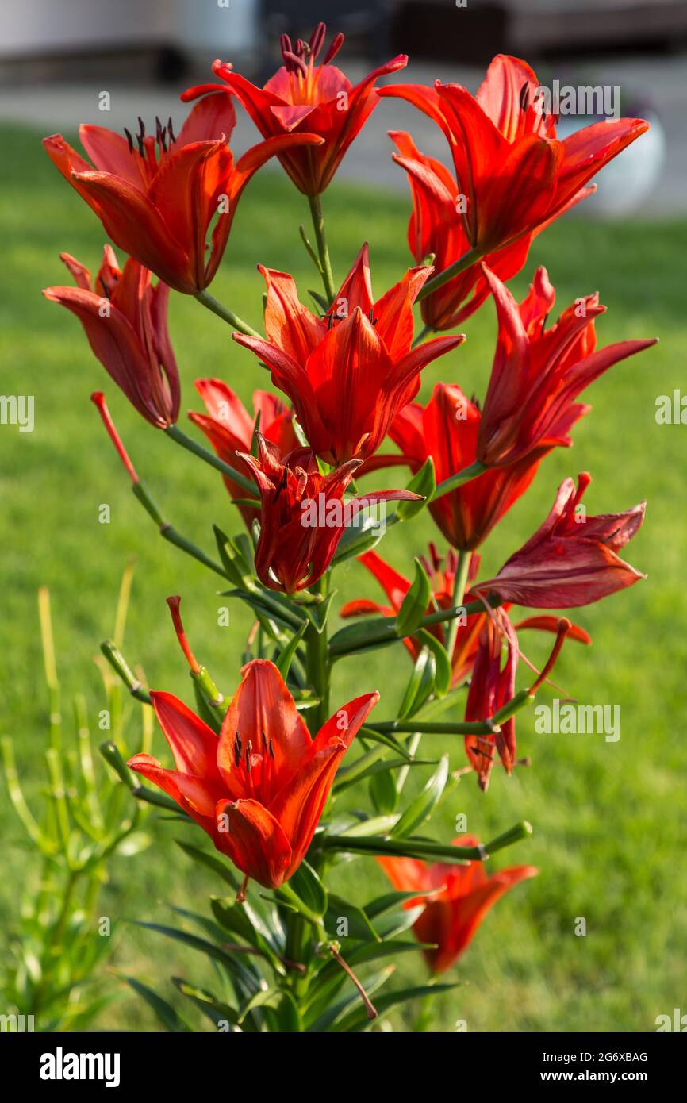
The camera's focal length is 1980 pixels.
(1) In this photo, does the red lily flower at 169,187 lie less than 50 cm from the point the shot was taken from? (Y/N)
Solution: N
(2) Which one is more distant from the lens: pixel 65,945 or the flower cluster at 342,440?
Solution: Pixel 65,945
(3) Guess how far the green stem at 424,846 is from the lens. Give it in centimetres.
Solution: ~111.9 cm
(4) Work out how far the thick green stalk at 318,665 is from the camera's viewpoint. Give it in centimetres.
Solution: ~112.6 cm
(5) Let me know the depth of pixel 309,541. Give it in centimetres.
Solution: ~98.1 cm
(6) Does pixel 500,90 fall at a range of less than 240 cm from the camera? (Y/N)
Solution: Y
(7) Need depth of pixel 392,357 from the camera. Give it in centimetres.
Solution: ~100.0 cm
